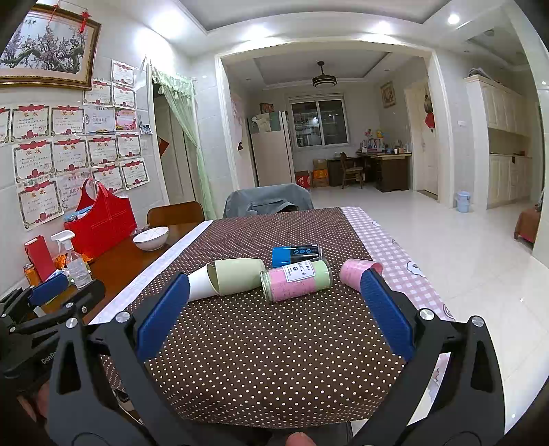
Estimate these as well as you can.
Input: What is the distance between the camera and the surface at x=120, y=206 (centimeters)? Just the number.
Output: 90.7
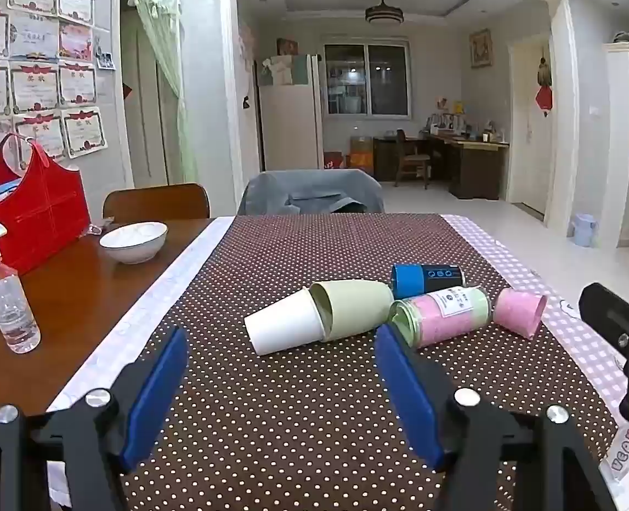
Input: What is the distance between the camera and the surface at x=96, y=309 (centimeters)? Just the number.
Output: 49.8
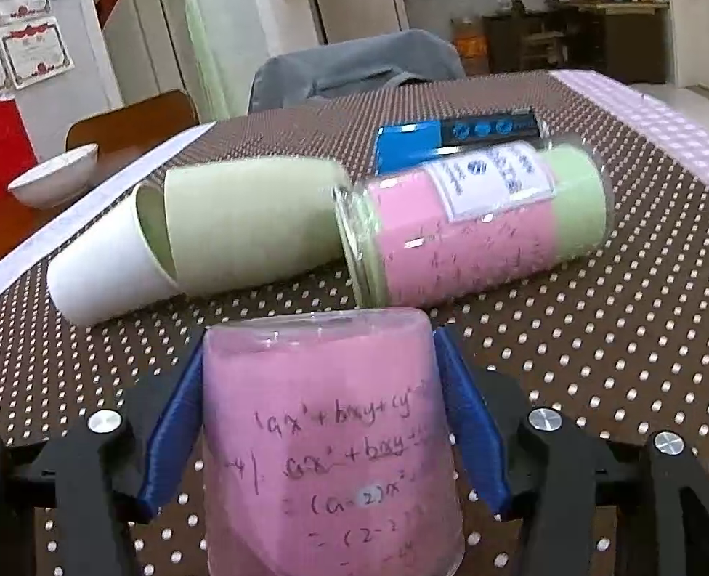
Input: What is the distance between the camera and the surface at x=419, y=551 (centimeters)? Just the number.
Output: 8.8
